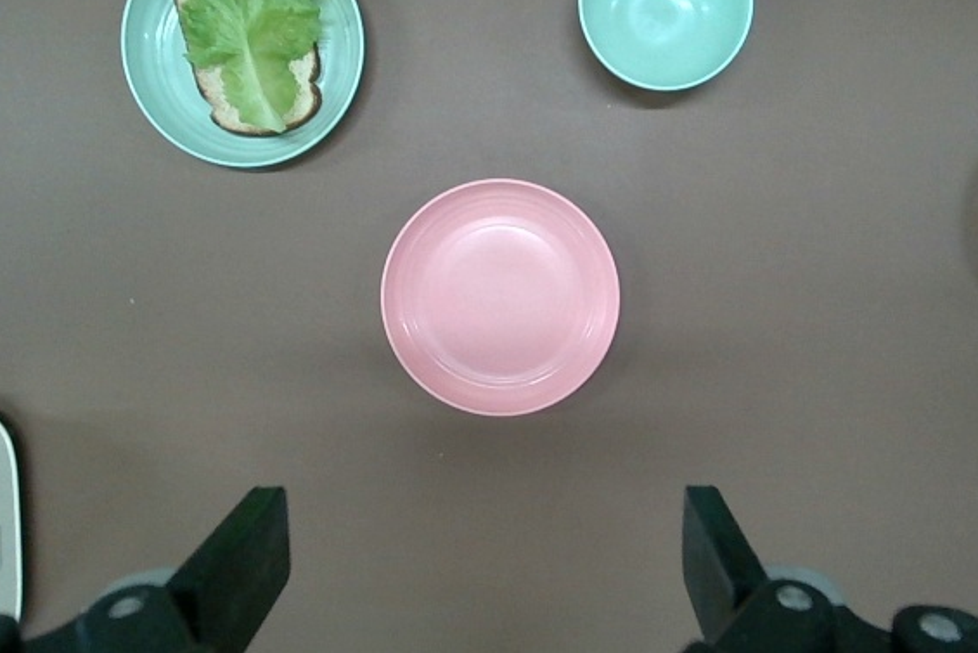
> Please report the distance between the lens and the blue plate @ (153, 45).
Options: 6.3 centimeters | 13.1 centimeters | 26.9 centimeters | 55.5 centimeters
55.5 centimeters
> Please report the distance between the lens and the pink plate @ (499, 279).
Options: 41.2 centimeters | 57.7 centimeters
57.7 centimeters
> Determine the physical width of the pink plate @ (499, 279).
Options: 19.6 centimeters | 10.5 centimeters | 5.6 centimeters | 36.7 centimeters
19.6 centimeters
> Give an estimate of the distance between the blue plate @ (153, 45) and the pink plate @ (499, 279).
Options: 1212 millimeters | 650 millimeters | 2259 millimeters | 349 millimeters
349 millimeters
